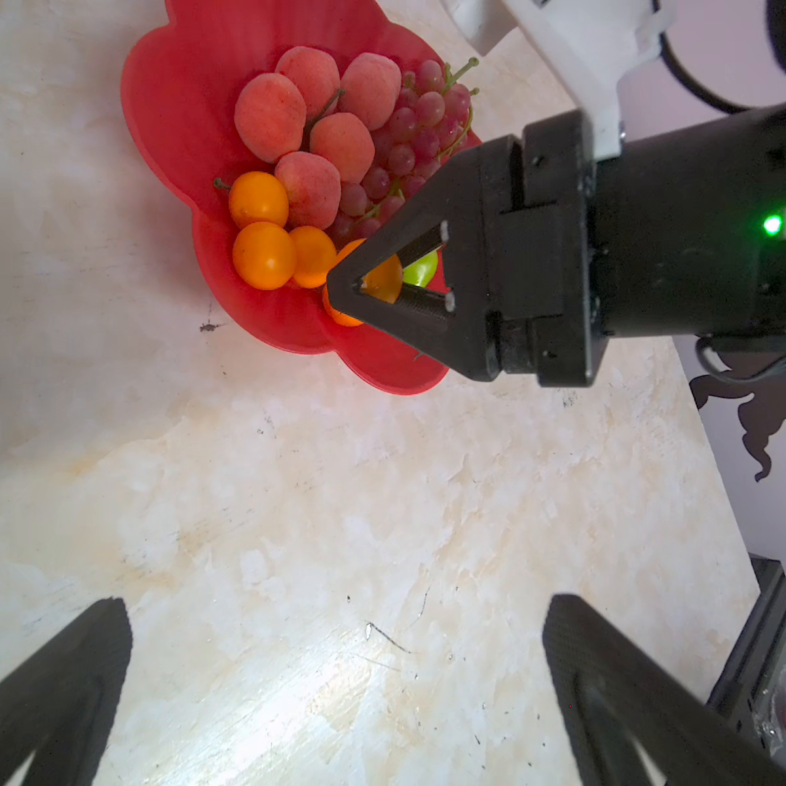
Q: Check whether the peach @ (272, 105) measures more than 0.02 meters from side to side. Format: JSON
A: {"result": true}
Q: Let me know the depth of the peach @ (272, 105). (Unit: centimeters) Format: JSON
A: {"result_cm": 24.0}
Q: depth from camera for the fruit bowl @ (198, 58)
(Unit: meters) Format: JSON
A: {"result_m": 0.229}
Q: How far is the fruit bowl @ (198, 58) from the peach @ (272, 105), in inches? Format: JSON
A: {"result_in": 1.7}
